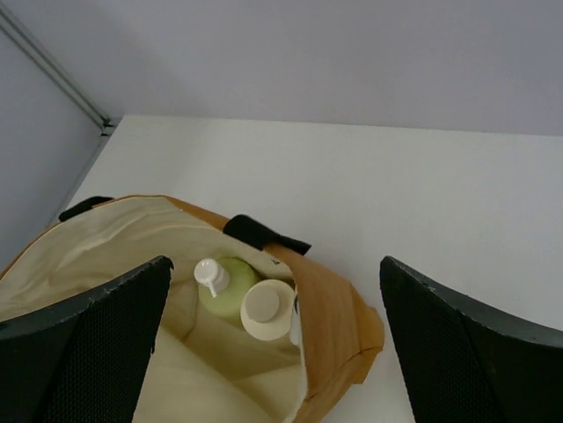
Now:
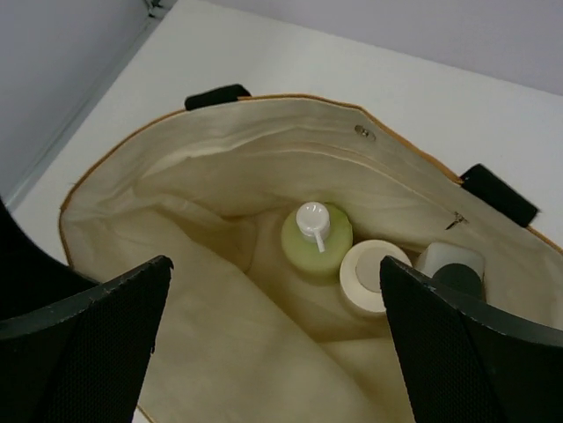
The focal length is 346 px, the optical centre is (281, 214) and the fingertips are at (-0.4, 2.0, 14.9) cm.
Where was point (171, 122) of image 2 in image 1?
[56, 231]
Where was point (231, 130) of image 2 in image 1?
[101, 227]
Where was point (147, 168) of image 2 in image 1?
[57, 264]
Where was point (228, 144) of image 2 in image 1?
[106, 236]
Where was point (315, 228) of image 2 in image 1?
[207, 279]
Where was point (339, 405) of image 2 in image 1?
out of view
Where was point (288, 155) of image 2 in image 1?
[163, 232]
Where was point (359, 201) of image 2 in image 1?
[243, 251]
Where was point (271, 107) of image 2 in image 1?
[116, 207]
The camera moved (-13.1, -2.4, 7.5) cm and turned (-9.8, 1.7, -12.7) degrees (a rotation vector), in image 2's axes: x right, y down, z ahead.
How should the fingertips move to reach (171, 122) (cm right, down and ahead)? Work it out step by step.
Match in image 1: (56, 231)
Lens distortion: small
Without the rotation = (56, 231) rotated by (9.8, -1.7, 12.7) degrees = (45, 119)
Disparity in x = 45 - 171 = -126 px
Pixels from centre = 45 - 281 = -236 px
Depth = (focal length × move right - pixels from centre × move ahead) / disparity = (346 × (-13.1) - (-236) × 7.5) / (-126) = (-4532.6 - (-1770)) / (-126) = -2762.6 / (-126) = 21.9 cm
Right of the camera = (x - centre x) × depth / focal length = (171 - 281) × 21.9 / 346 = -7.0 cm
Down from the camera = (y - centre y) × depth / focal length = (122 - 214) × 21.9 / 346 = -5.8 cm
From the fingertips = (right, down, depth) - fingertips = (-7.0, -5.8, 21.9) - (-0.4, 2.0, 14.9) = (-6.6, -7.8, 7.0) cm
Between the fingers? no
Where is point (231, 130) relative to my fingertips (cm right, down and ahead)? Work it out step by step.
Match in image 1: (101, 227)
Lens distortion: small
Without the rotation = (101, 227) rotated by (9.8, -1.7, 12.7) degrees = (93, 125)
Disparity in x = 93 - 231 = -138 px
Pixels from centre = 93 - 281 = -188 px
Depth = (focal length × move right - pixels from centre × move ahead) / disparity = (346 × (-13.1) - (-188) × 7.5) / (-138) = (-4532.6 - (-1410)) / (-138) = -3122.6 / (-138) = 22.6 cm
Right of the camera = (x - centre x) × depth / focal length = (231 - 281) × 22.6 / 346 = -3.3 cm
Down from the camera = (y - centre y) × depth / focal length = (130 - 214) × 22.6 / 346 = -5.5 cm
From the fingertips = (right, down, depth) - fingertips = (-3.3, -5.5, 22.6) - (-0.4, 2.0, 14.9) = (-2.9, -7.5, 7.7) cm
Between the fingers? no
